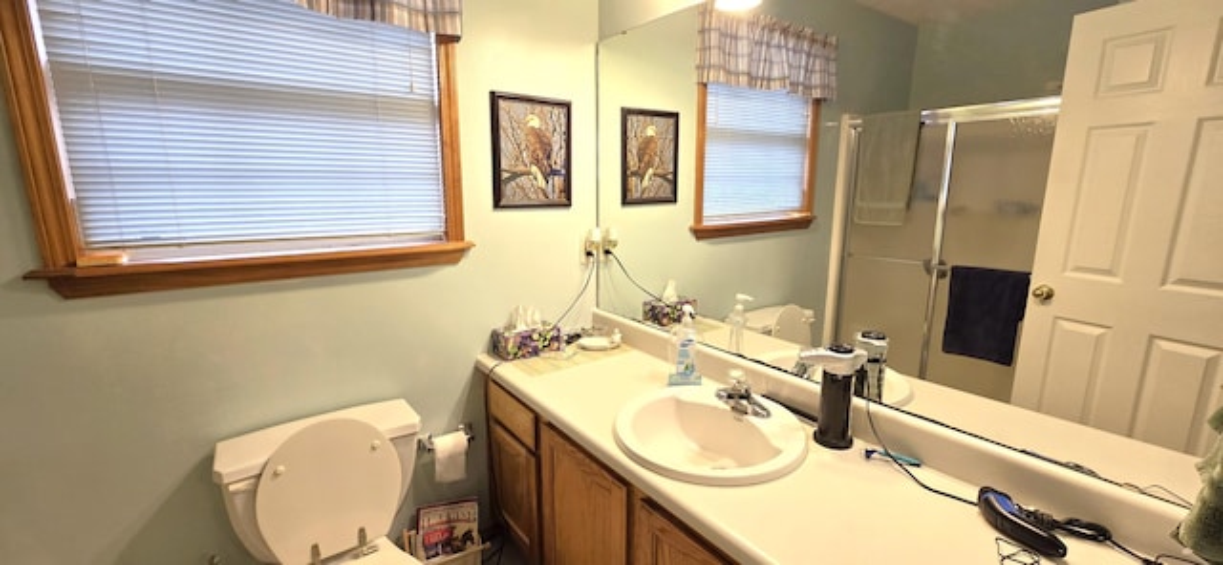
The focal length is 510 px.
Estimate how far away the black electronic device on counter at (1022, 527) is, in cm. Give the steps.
Endpoints: (977, 491), (1061, 558)
Real span ≈ 19.0 cm
Span in pixels = √((1061 - 977)² + (558 - 491)²) = 107 px
Depth = focal length × real span / span in pixels = 510 × 19.0 / 107 = 90.6 cm
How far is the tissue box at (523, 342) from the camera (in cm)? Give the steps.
Endpoints: (490, 345), (565, 340)
Real span ≈ 28.5 cm
Span in pixels = √((565 - 490)² + (345 - 340)²) = 75 px
Depth = focal length × real span / span in pixels = 510 × 28.5 / 75 = 193.8 cm
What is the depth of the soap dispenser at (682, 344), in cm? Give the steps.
Endpoints: (685, 303), (685, 385)
Real span ≈ 26.0 cm
Span in pixels = 385 - 303 = 82 px
Depth = focal length × real span / span in pixels = 510 × 26.0 / 82 = 161.7 cm
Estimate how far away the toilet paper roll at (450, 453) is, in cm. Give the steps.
Endpoints: (450, 432), (450, 482)
Real span ≈ 17.7 cm
Span in pixels = 482 - 432 = 50 px
Depth = focal length × real span / span in pixels = 510 × 17.7 / 50 = 180.5 cm
